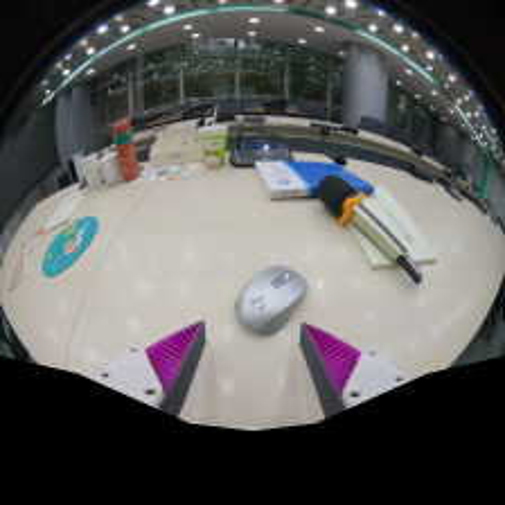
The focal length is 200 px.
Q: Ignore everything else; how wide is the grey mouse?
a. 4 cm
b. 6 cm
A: b
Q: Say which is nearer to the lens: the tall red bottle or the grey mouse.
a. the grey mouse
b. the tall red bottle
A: a
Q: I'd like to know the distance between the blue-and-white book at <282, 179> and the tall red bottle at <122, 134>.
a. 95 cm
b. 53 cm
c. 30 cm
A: b
